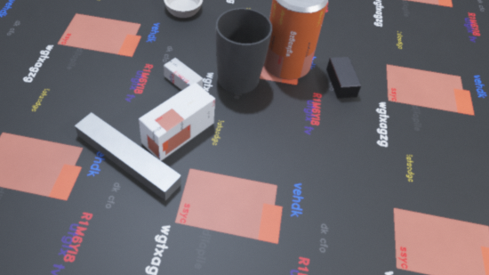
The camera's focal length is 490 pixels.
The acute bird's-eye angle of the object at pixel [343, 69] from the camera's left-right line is 81 degrees.
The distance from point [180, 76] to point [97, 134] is 13.0 centimetres.
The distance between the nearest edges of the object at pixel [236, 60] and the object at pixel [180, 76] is 2.3 centimetres.
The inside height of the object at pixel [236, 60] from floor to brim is 8.3 centimetres.
